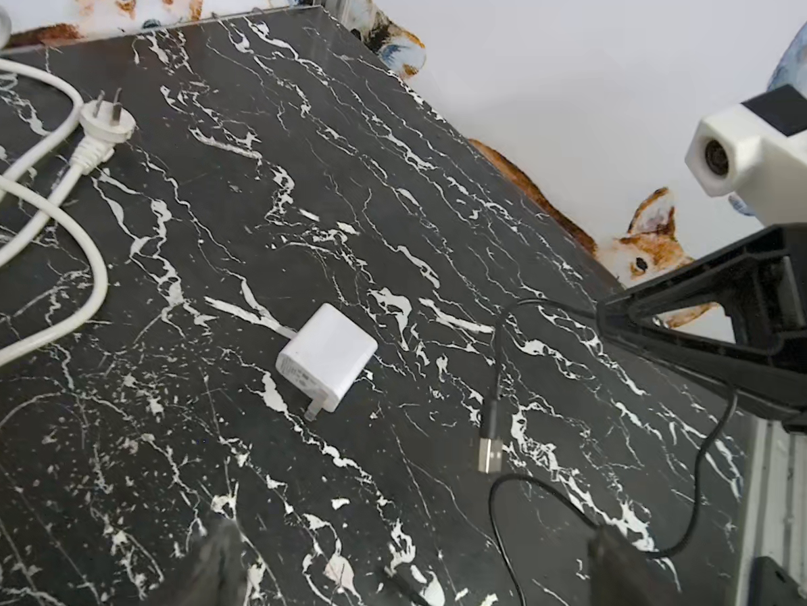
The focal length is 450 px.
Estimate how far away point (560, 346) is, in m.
0.436
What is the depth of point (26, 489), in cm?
23.0
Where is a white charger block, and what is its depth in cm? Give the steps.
Location: (329, 352)
Edge pixels: (301, 389), (353, 323)
Size in pixels = sqrt((353 - 301)^2 + (389 - 323)^2) = 84 px
Physical size ≈ 5.5 cm
Depth = focal length * physical size / size in pixels = 450 * 5.5 / 84 = 29.5 cm
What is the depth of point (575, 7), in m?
0.475
